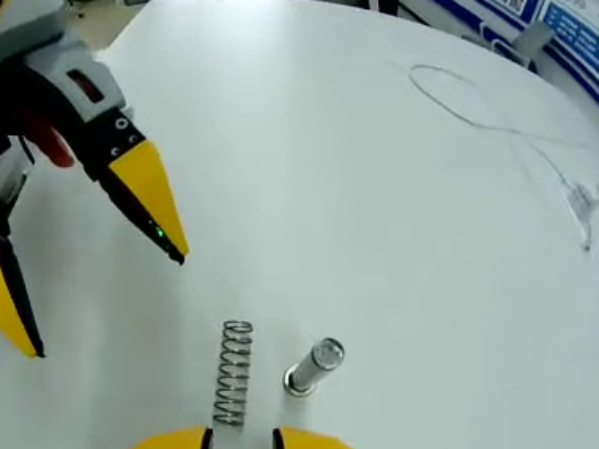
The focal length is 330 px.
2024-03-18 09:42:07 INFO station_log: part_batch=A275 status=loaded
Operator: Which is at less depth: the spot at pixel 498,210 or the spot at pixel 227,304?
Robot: spot at pixel 227,304
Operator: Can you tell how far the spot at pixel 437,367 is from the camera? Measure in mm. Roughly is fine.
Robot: 172
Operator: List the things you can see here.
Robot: A white table, a metal spring, a metal pin, black and yellow gripper fingers, a thin pale cord and a blue and white printed surface.
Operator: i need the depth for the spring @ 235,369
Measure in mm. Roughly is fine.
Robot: 148
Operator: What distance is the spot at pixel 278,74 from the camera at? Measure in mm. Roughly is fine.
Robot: 332
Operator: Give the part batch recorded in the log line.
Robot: A275
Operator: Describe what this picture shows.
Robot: A white table holds a coiled metal spring and a shiny metal pin with a flared base, with black and yellow gripper fingers reaching in from the left and the bottom edge.
